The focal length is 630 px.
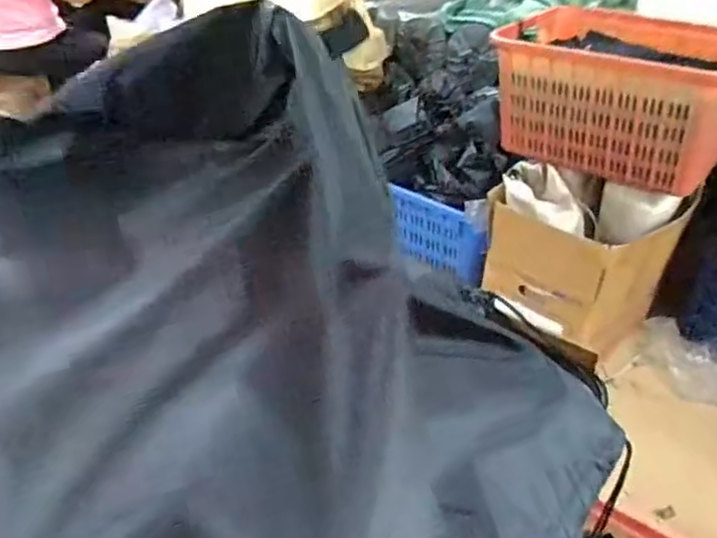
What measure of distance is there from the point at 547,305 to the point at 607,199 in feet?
1.026

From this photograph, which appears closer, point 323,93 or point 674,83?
point 323,93

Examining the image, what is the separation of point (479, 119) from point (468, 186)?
26.1cm

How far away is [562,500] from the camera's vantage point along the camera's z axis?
0.503 metres

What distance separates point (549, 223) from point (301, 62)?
1173mm

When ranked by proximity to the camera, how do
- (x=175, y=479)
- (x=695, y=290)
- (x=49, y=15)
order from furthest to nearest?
(x=49, y=15), (x=695, y=290), (x=175, y=479)

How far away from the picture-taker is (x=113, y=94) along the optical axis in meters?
0.399

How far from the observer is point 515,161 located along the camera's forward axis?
162.6 centimetres

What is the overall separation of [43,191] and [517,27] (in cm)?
141.6

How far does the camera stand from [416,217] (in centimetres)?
172.6

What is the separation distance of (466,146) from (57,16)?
141.1 cm

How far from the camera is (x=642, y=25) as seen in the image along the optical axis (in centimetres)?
161.4

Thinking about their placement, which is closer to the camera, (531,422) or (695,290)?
(531,422)

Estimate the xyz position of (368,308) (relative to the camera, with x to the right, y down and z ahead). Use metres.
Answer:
(0.005, 0.018, 0.283)

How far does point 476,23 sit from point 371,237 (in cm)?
171.0

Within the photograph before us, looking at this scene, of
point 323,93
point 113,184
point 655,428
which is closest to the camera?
point 323,93

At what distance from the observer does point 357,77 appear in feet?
6.402

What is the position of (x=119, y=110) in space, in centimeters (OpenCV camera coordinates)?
(-14.4, -9.7, 40.3)

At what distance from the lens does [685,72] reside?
1.241m

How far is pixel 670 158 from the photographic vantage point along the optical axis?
1331 mm

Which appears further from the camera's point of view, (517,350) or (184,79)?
(517,350)

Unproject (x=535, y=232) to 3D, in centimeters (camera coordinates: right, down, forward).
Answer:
(41.8, -8.5, 145.6)

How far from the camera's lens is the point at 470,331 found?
59.6 centimetres
